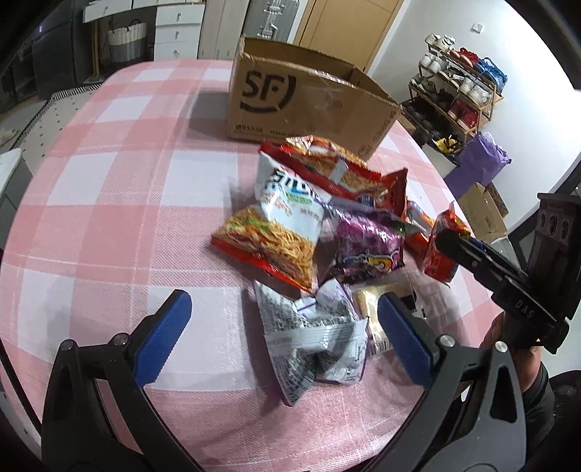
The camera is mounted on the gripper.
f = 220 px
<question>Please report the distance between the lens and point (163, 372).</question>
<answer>13.3 cm from the camera.</answer>
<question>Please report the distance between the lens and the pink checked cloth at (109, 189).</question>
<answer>20.2 cm from the camera.</answer>
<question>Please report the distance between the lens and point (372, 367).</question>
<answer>17.9 cm from the camera.</answer>
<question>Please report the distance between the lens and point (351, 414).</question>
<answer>14.8 cm from the camera.</answer>
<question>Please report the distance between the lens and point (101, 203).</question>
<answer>19.0 cm from the camera.</answer>
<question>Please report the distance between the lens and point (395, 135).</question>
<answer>49.1 cm from the camera.</answer>
